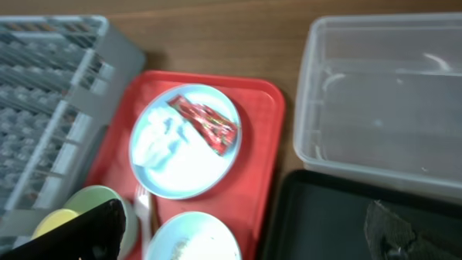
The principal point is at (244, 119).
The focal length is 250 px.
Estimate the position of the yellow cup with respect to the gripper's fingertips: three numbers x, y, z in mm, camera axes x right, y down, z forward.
(-233, 87, 217)
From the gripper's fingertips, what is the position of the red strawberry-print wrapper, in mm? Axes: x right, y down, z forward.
(-45, -23, 288)
